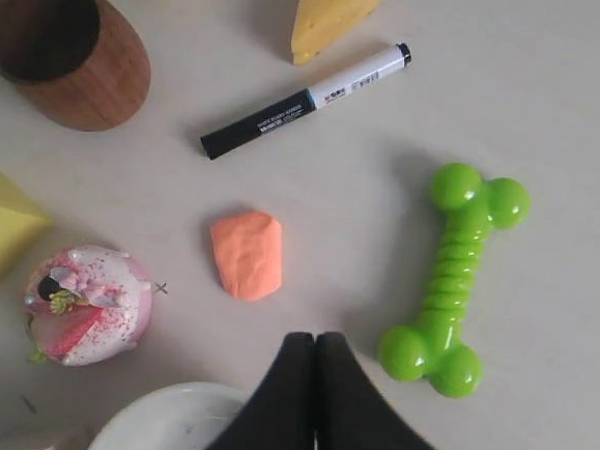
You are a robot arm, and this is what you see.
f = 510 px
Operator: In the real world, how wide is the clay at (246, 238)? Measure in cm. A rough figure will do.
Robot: 4 centimeters
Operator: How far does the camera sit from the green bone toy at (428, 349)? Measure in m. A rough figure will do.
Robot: 0.29 meters
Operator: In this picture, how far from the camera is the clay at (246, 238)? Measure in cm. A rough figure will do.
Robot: 32 centimeters
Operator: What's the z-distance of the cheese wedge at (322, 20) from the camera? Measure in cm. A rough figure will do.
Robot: 32 centimeters
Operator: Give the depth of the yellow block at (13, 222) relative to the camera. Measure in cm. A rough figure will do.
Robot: 30 centimeters
